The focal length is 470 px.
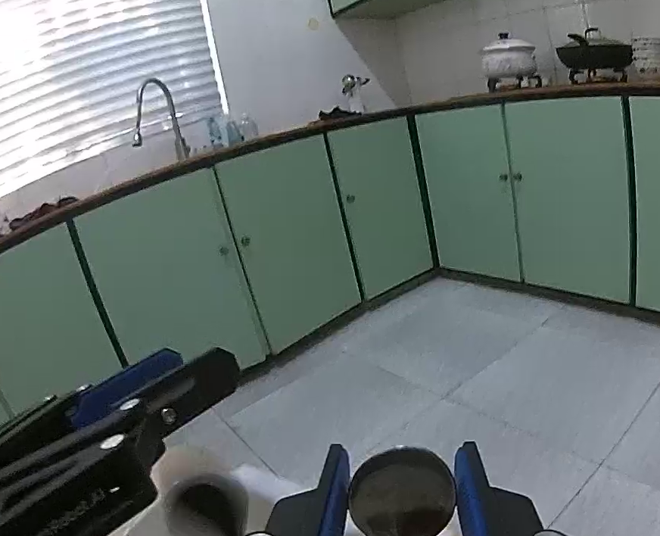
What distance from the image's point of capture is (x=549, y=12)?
64.81 inches

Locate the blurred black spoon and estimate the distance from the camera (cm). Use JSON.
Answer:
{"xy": [200, 503], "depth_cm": 18.3}

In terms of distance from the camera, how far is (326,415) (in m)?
1.273

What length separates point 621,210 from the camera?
1227mm

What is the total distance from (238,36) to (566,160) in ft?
4.947

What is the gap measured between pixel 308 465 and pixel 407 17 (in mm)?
2312

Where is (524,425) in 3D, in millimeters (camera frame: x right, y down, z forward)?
(466, 373, 1005)

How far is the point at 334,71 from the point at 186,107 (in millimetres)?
781

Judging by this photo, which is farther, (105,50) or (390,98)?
(390,98)

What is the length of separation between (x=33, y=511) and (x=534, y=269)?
173.2 cm

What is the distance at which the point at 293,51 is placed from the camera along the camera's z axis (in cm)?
209.3

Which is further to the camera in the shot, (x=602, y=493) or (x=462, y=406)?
(x=462, y=406)

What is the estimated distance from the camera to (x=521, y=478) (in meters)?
0.846

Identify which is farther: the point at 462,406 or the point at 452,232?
the point at 452,232

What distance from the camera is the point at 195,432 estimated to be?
1.340 m

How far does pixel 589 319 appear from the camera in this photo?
1379 millimetres

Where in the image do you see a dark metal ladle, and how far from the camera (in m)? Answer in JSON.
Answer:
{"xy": [399, 496], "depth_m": 0.104}

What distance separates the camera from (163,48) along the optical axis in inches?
69.79

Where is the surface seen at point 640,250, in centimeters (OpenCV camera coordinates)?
(94.4, -8.6, 120.5)
